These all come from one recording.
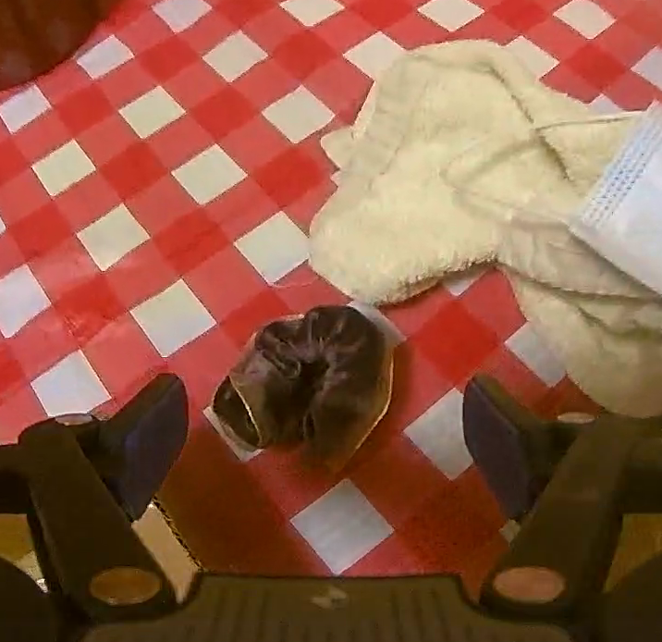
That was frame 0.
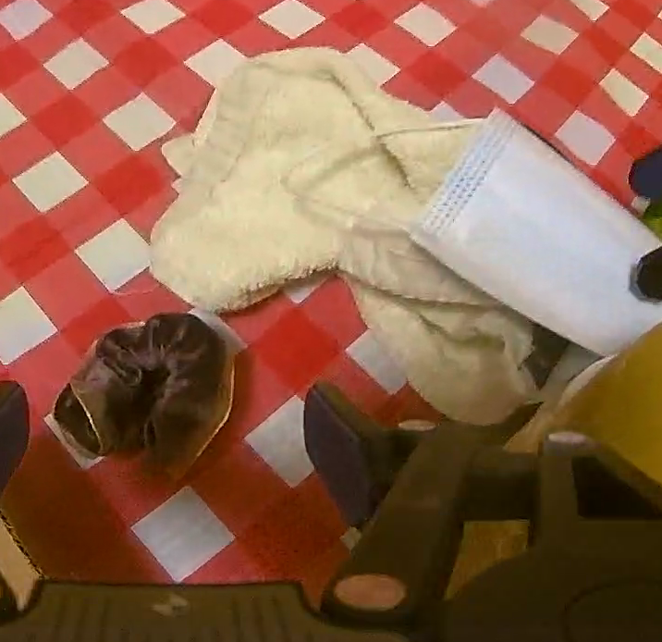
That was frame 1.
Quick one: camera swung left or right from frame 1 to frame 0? Left.
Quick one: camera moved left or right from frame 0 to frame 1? Right.
